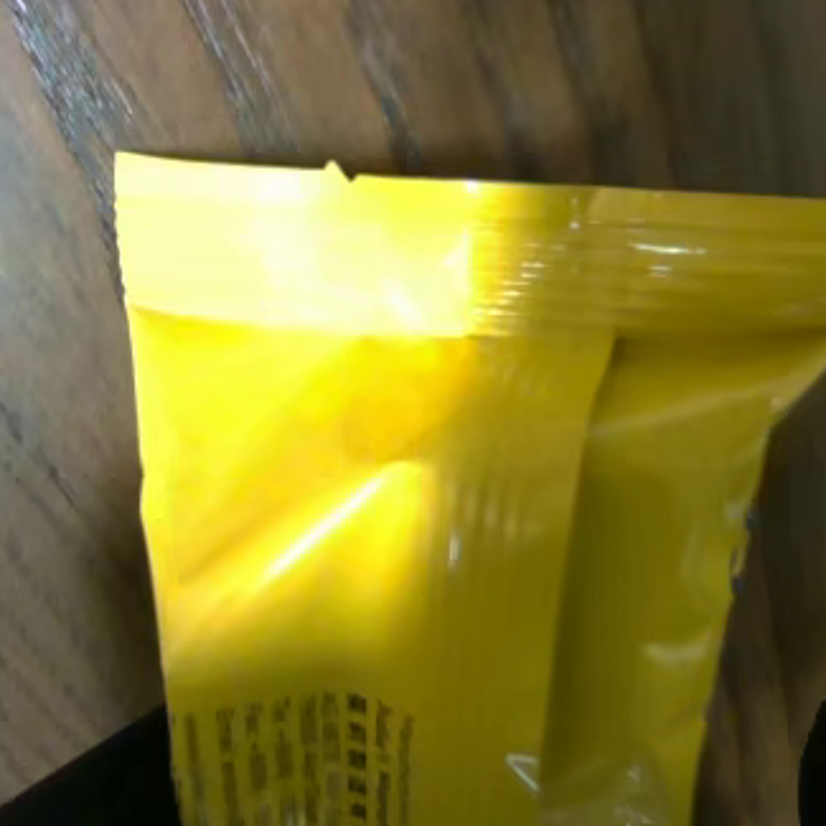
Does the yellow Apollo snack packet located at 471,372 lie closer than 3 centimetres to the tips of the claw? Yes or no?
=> no
